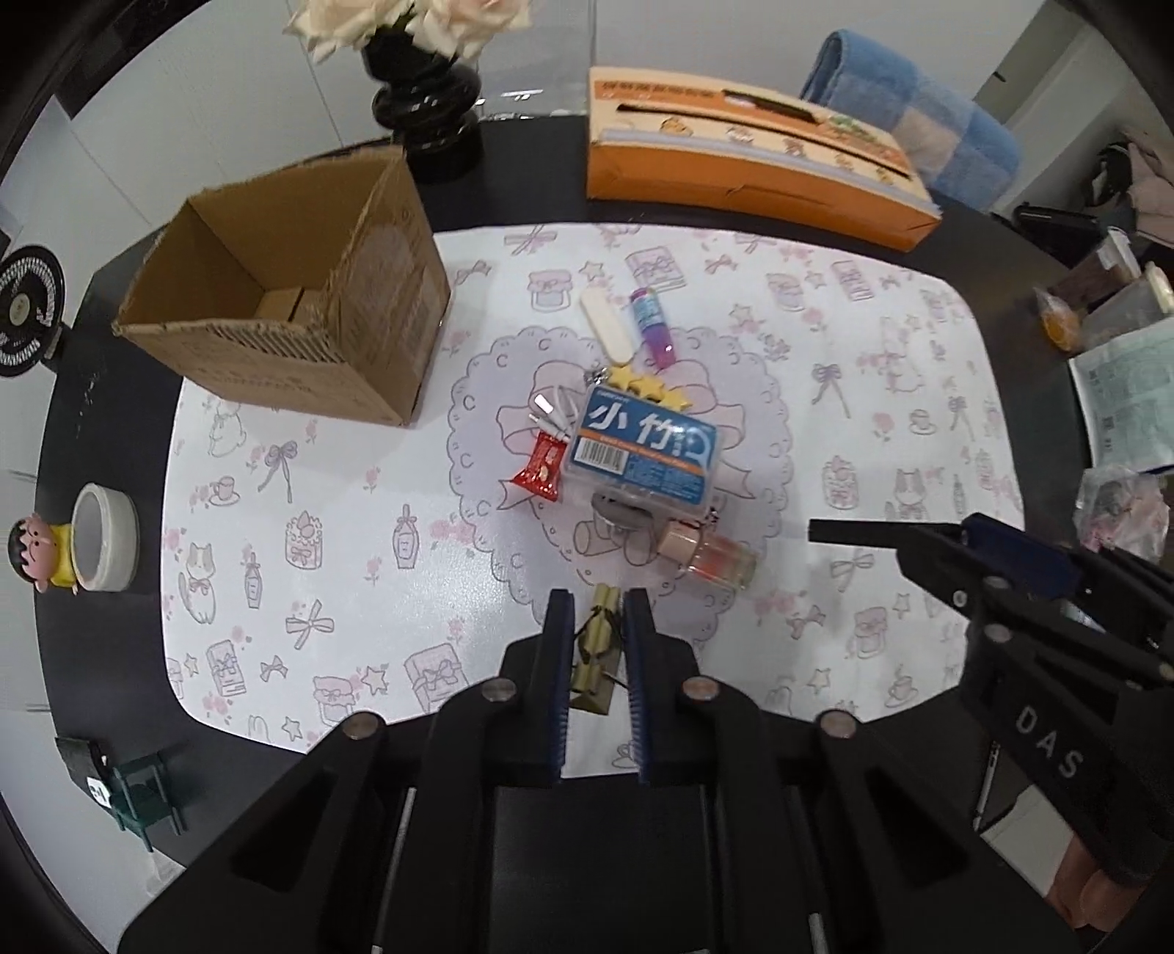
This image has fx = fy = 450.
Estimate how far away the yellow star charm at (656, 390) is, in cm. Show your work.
Real size ≈ 6.0 cm
Opposite edges: (605, 370), (692, 404)
Apparent size = √((692 - 605)² + (404 - 370)²) = 93 px
Depth = focal length × real size / apparent size = 450 × 6.0 / 93 = 29.0 cm
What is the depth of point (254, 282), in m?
0.273
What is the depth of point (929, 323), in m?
0.329
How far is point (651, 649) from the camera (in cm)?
9.6
